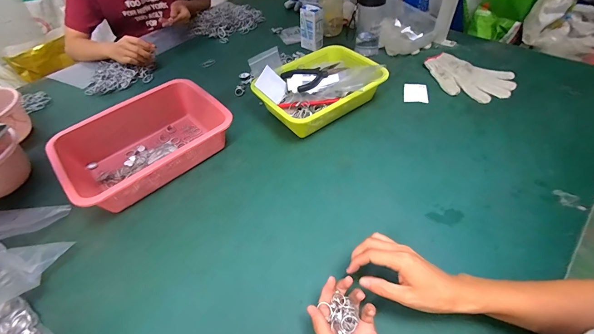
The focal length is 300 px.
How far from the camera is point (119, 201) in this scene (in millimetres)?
523

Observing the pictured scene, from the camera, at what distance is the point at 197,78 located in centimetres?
81.2

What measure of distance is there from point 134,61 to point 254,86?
408 millimetres

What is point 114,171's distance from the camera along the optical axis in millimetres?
590

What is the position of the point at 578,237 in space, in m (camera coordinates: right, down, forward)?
(0.426, 0.106, 0.456)

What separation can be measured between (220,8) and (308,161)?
0.759 metres

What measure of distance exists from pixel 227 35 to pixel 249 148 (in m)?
0.555

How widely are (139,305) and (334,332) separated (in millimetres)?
305

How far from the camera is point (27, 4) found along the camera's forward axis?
1.314 m

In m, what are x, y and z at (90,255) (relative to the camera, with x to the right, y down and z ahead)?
(-0.342, 0.146, 0.486)

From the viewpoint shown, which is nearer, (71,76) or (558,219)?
(558,219)

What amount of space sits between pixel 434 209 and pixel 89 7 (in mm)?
1155

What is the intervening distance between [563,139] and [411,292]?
1.628 feet

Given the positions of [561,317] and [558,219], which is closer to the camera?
[561,317]

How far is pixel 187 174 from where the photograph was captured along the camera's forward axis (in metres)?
0.602

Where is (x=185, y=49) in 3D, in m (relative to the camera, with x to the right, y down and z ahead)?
(-0.353, -0.369, 0.933)

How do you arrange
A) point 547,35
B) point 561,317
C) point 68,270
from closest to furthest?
point 561,317 → point 68,270 → point 547,35

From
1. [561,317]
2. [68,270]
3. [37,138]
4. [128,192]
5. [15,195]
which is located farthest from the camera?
[37,138]

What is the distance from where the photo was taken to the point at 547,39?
139.0cm

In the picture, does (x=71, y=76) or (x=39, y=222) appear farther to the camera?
(x=71, y=76)

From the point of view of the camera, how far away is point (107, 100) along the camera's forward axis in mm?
774

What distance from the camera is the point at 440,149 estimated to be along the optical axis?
1.943 ft

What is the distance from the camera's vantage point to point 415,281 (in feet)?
1.093
